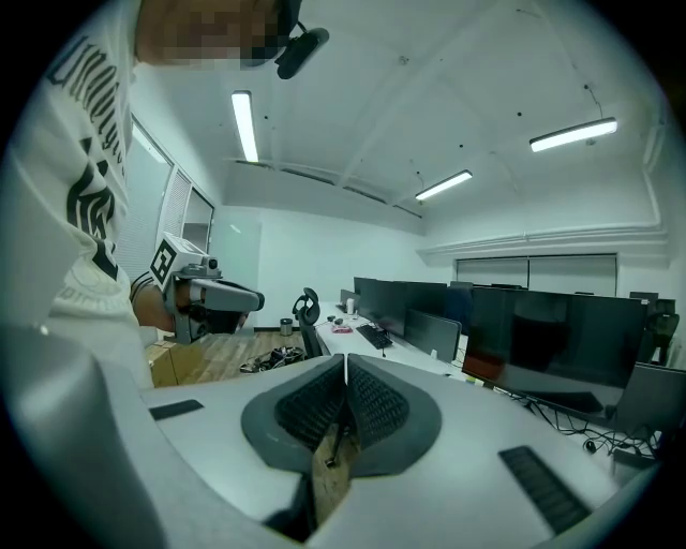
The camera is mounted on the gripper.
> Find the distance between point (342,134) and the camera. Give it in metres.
2.216
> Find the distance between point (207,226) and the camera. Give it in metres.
2.314
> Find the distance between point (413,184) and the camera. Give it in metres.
3.409
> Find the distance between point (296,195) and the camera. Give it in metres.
3.203
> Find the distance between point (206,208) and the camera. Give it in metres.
2.148
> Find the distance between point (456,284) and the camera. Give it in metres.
3.505
